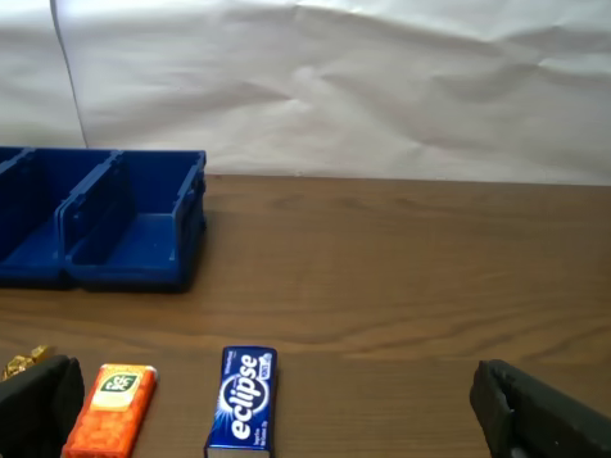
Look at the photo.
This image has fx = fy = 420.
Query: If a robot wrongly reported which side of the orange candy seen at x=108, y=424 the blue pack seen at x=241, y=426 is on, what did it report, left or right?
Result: Left.
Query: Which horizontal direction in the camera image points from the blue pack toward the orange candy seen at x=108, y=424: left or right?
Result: Left.
